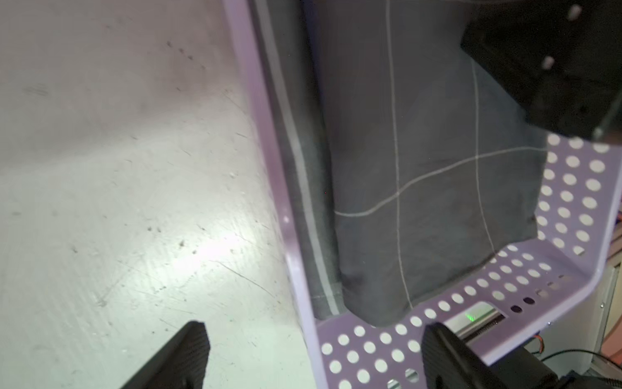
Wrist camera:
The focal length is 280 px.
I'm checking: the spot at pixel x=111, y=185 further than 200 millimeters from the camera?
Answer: no
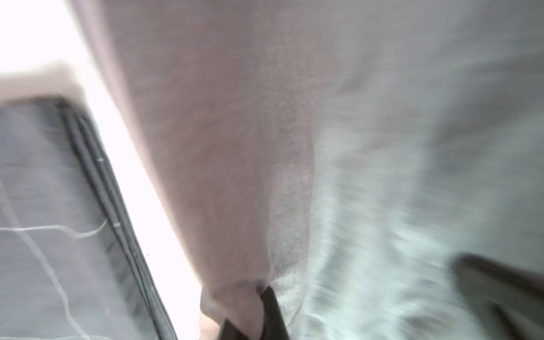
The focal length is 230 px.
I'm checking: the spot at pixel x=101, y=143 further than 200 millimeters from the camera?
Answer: no
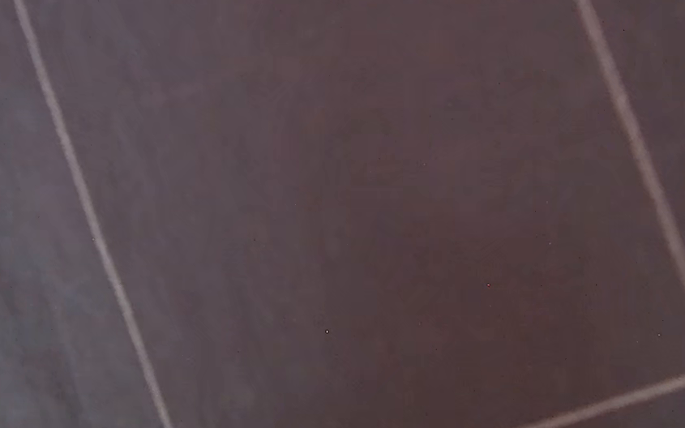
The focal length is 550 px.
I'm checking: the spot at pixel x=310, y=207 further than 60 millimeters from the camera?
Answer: yes
